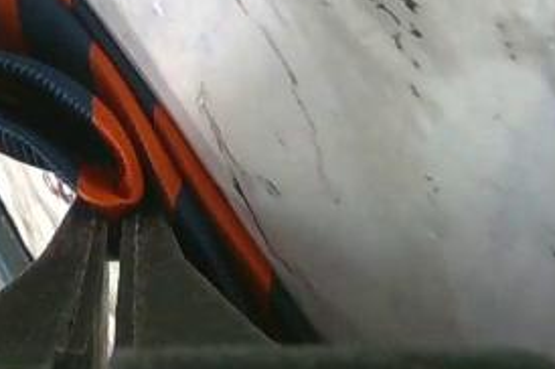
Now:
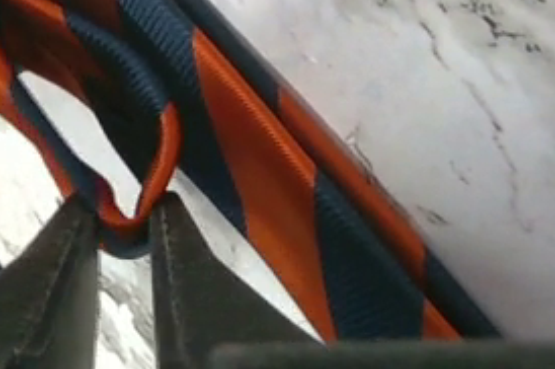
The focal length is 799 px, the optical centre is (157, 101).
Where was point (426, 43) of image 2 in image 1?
out of view
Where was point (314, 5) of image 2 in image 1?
out of view
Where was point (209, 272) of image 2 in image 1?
on the gripper
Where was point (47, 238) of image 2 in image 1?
on the gripper
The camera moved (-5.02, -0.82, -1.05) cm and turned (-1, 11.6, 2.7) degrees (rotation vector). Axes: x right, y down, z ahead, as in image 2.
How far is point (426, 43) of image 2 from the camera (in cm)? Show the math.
Same point in image 1: out of view, so can't triangulate
Depth by eye ≈ 11.2 cm
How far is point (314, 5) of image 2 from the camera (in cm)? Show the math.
Same point in image 1: out of view, so can't triangulate
Depth by eye ≈ 12.5 cm
